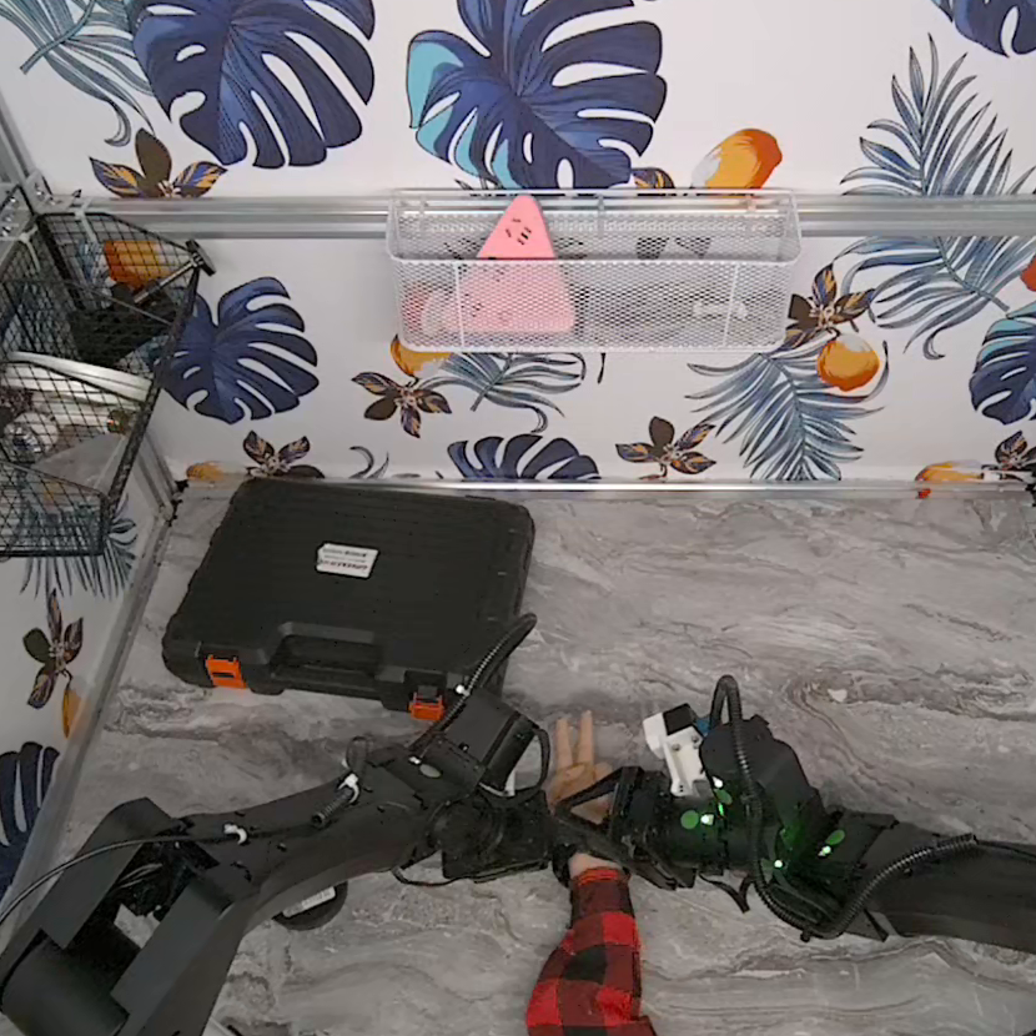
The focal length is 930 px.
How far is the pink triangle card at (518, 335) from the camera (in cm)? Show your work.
Edge pixels: (468, 335), (569, 335)
Actual size ≈ 10.0 cm
Size in pixels = 569 - 468 = 101 px
Distance from the camera = focal length * actual size / size in pixels = 930 * 10.0 / 101 = 92.1 cm
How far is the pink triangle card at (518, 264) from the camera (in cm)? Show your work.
Edge pixels: (518, 194), (518, 335)
Actual size ≈ 13.4 cm
Size in pixels = 335 - 194 = 141 px
Distance from the camera = focal length * actual size / size in pixels = 930 * 13.4 / 141 = 88.4 cm
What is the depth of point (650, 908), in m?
0.89
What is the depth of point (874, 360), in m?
1.12
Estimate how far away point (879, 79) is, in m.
0.86
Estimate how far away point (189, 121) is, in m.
0.89
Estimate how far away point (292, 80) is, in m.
0.86
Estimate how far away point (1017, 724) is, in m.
1.02
